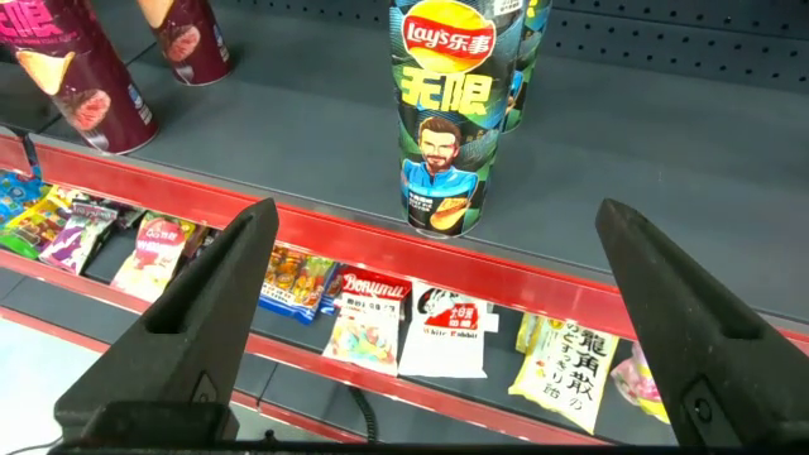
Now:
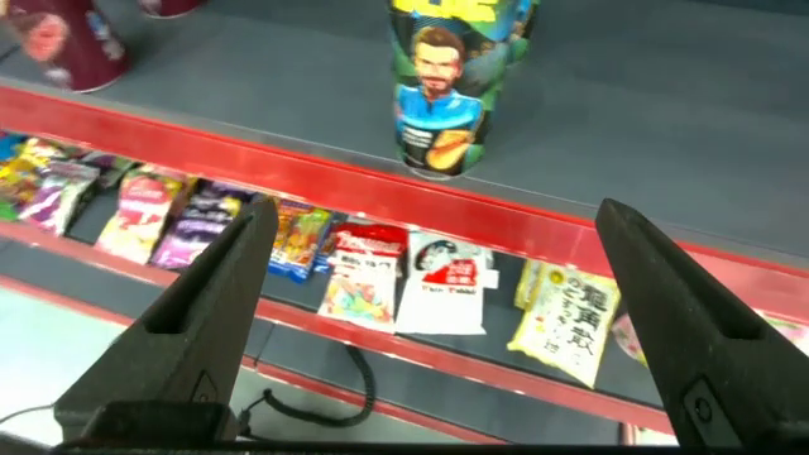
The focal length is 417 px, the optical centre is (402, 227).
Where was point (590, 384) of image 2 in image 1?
[590, 430]
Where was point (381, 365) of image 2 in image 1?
[383, 409]
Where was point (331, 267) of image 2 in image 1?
[337, 309]
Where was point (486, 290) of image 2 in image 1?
[486, 333]
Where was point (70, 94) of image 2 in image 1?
[110, 154]
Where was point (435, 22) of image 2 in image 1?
[437, 114]
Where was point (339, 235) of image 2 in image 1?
[345, 278]
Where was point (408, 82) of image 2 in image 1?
[414, 158]
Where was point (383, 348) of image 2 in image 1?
[386, 390]
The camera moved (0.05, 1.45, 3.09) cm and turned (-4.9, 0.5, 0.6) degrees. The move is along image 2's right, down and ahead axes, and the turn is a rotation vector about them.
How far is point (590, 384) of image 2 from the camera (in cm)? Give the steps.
In image 1: (590, 430)
Lens distortion: small
With the camera's turn undone = (590, 430) rotated by (4.9, -0.5, -0.6) degrees = (581, 385)
Parallax in x = 581 − 590 = -9 px, too small to triangulate
Depth ≈ 61.9 cm
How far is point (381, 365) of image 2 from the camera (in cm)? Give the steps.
In image 1: (383, 409)
Lens distortion: small
With the camera's turn undone = (383, 409) rotated by (4.9, -0.5, -0.6) degrees = (382, 368)
Parallax in y = 368 − 365 = 3 px, too small to triangulate
Depth ≈ 104.1 cm
